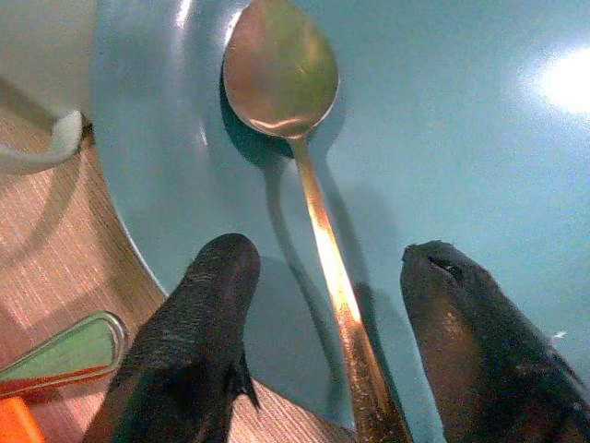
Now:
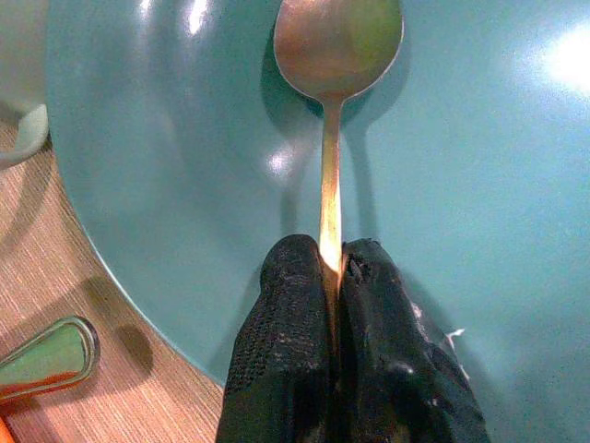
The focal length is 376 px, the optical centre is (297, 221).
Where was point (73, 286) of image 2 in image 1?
[98, 283]
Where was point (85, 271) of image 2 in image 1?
[110, 270]
